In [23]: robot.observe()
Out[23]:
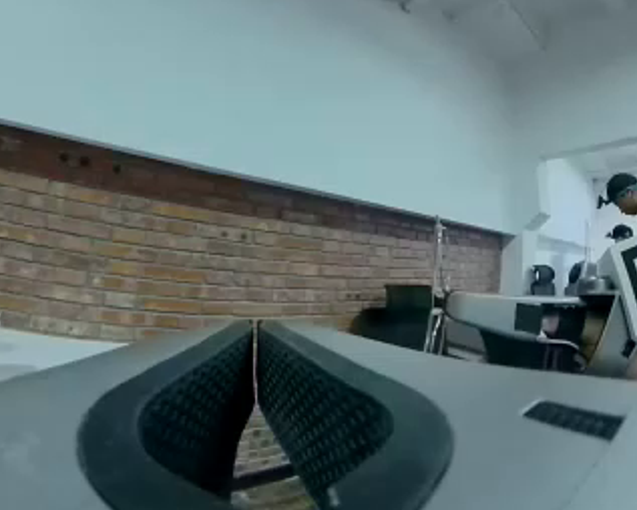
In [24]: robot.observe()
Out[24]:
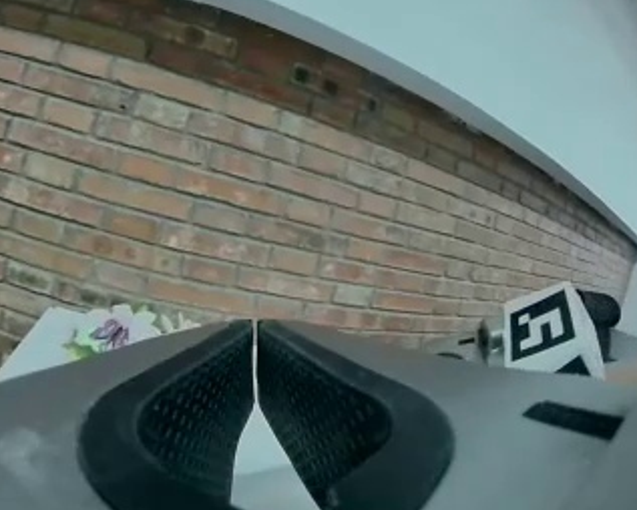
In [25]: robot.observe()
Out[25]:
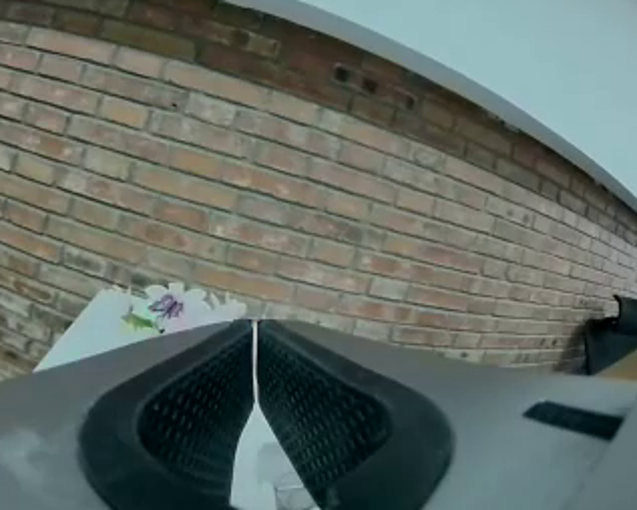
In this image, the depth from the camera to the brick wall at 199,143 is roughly 563 mm.
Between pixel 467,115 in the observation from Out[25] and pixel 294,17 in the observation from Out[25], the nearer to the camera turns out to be pixel 294,17 in the observation from Out[25].
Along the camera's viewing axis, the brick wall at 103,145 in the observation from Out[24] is 450 mm out.
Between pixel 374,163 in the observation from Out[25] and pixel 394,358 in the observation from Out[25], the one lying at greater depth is pixel 374,163 in the observation from Out[25].
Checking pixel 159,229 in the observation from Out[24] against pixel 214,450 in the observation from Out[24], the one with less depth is pixel 214,450 in the observation from Out[24].
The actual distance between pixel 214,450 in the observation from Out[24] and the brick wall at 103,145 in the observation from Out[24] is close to 575 mm.
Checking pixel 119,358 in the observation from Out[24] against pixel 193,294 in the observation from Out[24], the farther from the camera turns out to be pixel 193,294 in the observation from Out[24].
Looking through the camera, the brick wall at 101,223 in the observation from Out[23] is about 864 mm away.
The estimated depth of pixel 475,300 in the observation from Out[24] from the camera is 1032 mm.
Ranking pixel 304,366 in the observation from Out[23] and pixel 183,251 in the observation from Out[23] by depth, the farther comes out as pixel 183,251 in the observation from Out[23].
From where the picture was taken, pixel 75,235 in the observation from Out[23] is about 814 mm away.
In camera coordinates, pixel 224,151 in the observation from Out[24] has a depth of 556 mm.
